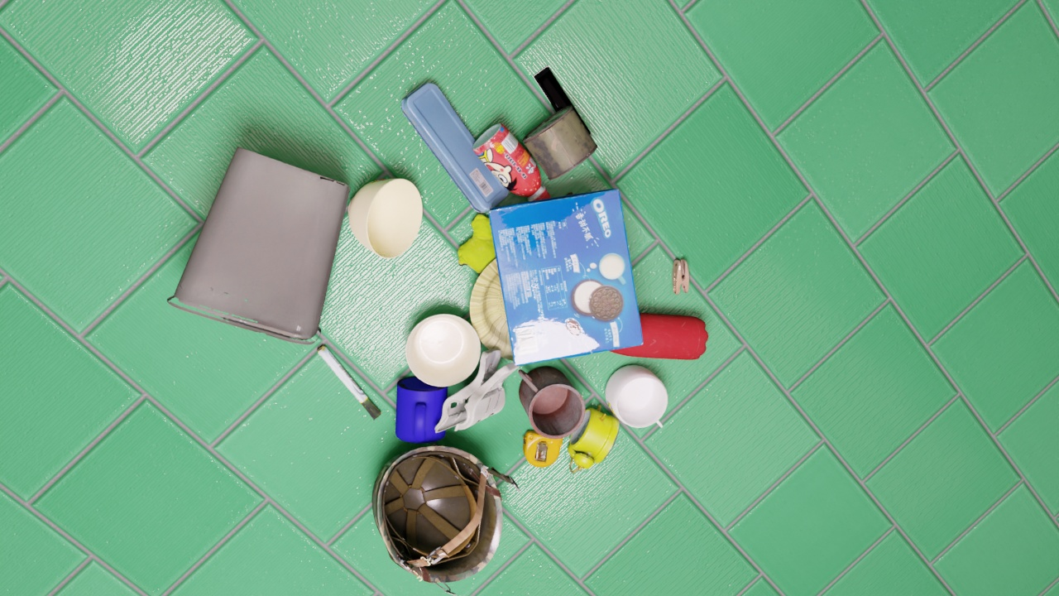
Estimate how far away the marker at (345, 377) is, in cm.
119.8
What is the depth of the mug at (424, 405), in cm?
118.0
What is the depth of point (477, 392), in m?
1.131
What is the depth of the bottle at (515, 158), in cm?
114.2
